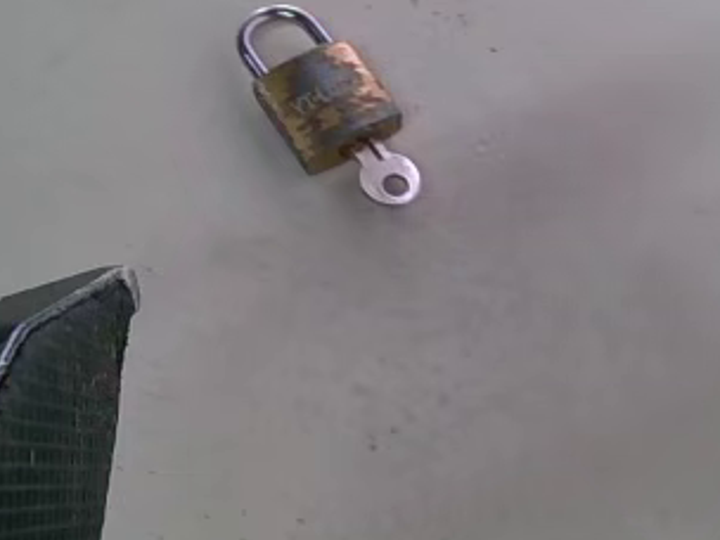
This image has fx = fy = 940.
* **depth at the surface at <432, 375>:** 17 centimeters
* **camera range to the small silvery key at <387, 174>:** 19 centimeters
* **the surface at <602, 278> z-depth:** 18 centimeters
* **the surface at <571, 119> camera range:** 20 centimeters
* **the surface at <332, 472> distance from lens:** 17 centimeters
* **d(the surface at <508, 261>, the small silvery key at <387, 174>):** 3 centimeters
* **the surface at <67, 531>-the surface at <415, 3> closer to camera:** the surface at <67, 531>
* **distance from the surface at <67, 531> to the surface at <332, 472>:** 9 centimeters
